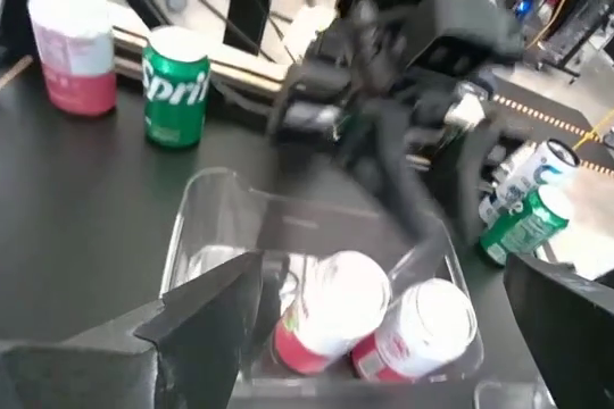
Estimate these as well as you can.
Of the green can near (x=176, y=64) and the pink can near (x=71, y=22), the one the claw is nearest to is the green can.
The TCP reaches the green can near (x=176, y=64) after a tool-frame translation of 18.0 cm left, 6.0 cm up and 28.8 cm forward.
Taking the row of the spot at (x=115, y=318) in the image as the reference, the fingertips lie above it.
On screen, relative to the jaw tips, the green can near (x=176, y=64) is higher.
